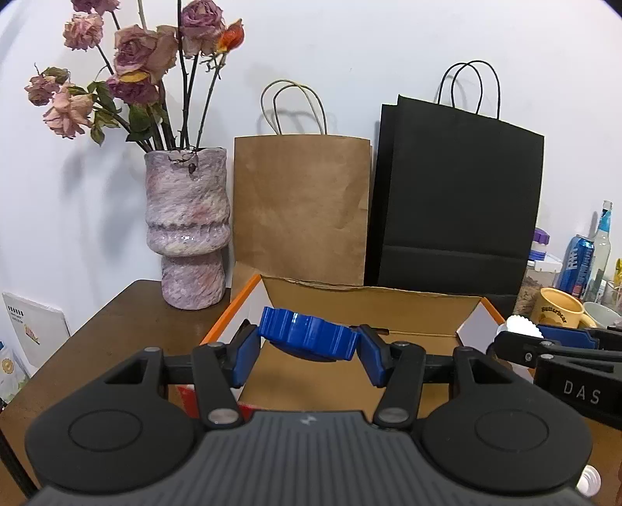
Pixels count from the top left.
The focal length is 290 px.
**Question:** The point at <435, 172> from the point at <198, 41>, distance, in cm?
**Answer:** 33.2 centimeters

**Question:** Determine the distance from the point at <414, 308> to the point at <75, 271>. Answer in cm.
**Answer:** 75.1 centimeters

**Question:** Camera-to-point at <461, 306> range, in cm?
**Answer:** 37.8 centimeters

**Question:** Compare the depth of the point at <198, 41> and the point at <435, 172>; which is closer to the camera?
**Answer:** the point at <198, 41>

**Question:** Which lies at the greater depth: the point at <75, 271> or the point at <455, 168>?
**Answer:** the point at <75, 271>

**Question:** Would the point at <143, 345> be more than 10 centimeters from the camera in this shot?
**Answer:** yes

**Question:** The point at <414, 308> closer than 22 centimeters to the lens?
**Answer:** no

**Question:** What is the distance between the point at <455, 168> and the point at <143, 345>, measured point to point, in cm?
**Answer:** 48.2 centimeters

